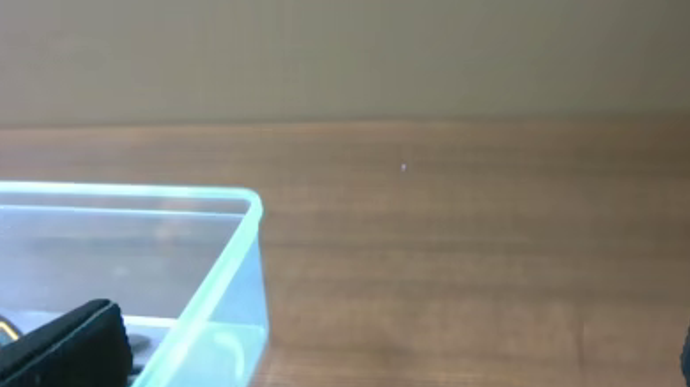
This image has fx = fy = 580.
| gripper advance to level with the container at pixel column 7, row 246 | 0.23 metres. |
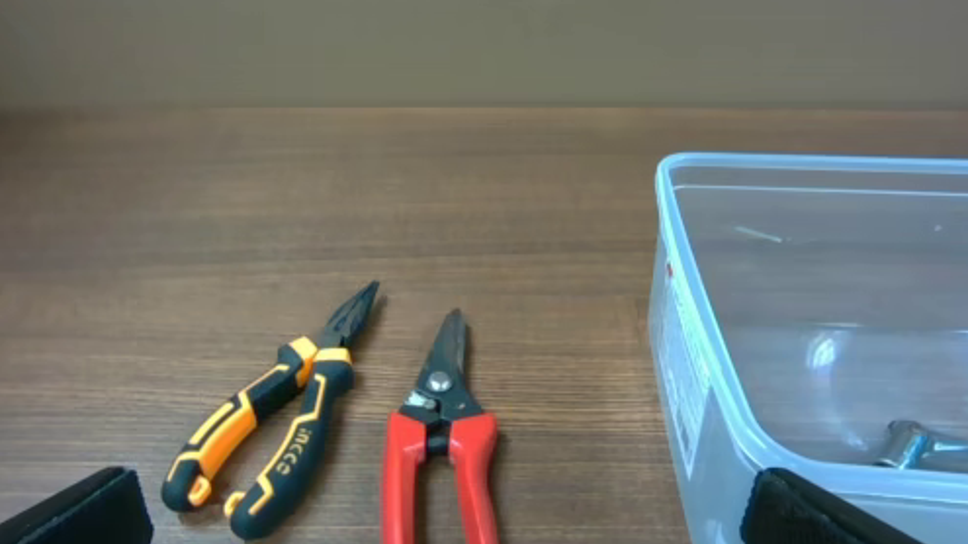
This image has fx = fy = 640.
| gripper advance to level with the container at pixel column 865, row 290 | 0.22 metres. |
